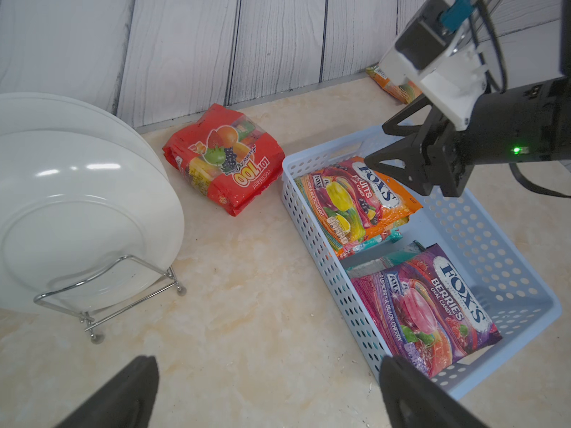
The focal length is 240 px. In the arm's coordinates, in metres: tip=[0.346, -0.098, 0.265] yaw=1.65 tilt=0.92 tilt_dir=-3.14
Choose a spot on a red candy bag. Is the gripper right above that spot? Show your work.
Red candy bag: pixel (226, 155)
Going straight down, the gripper lands at: (242, 354)
Error right in the picture ≈ -0.037 m
Error up in the picture ≈ 0.264 m
Picture right, in the arm's axes = (cos(yaw), sin(yaw)) = (cos(1.65), sin(1.65)) = (-0.079, 0.997)
Picture up, in the arm's axes = (-sin(yaw), cos(yaw)) = (-0.997, -0.079)
Move = error right × picture right + error up × picture up = -0.037 × (-0.079, 0.997) + 0.264 × (-0.997, -0.079) = (-0.260, -0.058) m
Goal = tip + move = (0.346, -0.098) + (-0.260, -0.058) = (0.086, -0.156) m
Distance to move = √((-0.260)² + (-0.058)²) = 0.266 m
Lined up (within 0.02 m)? 0.266 ≥ 0.02, so no
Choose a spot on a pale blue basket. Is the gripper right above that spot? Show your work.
Pale blue basket: pixel (454, 223)
Going straight down, the gripper lands at: (242, 354)
Error right in the picture ≈ 0.336 m
Error up in the picture ≈ 0.179 m
Picture right, in the arm's axes = (cos(yaw), sin(yaw)) = (cos(1.65), sin(1.65)) = (-0.079, 0.997)
Picture up, in the arm's axes = (-sin(yaw), cos(yaw)) = (-0.997, -0.079)
Move = error right × picture right + error up × picture up = 0.336 × (-0.079, 0.997) + 0.179 × (-0.997, -0.079) = (-0.205, 0.321) m
Goal = tip + move = (0.346, -0.098) + (-0.205, 0.321) = (0.141, 0.223) m
Distance to move = √((-0.205)² + 0.321²) = 0.381 m
Lined up (within 0.02 m)? 0.381 ≥ 0.02, so no
